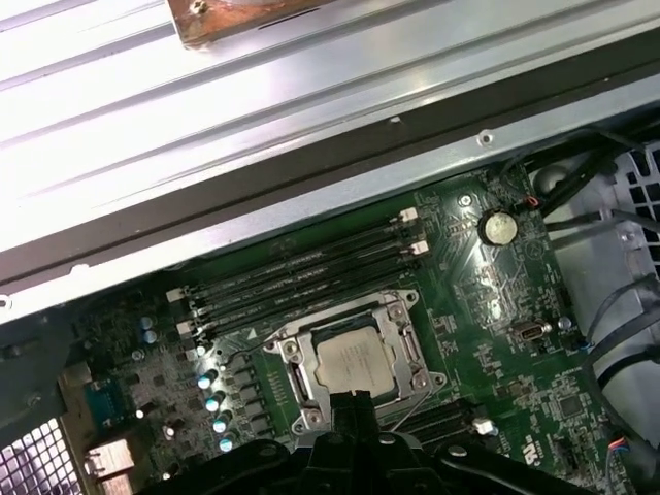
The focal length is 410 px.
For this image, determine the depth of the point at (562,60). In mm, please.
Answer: Somewhere near 107 mm.
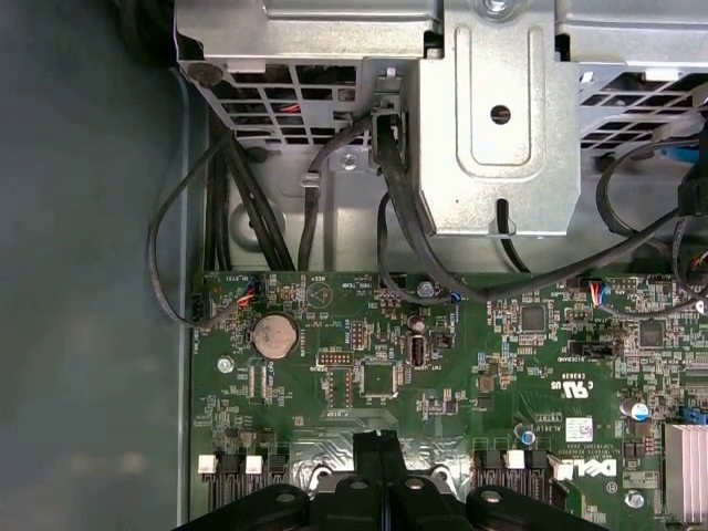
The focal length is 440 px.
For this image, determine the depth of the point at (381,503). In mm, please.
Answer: Somewhere near 101 mm.
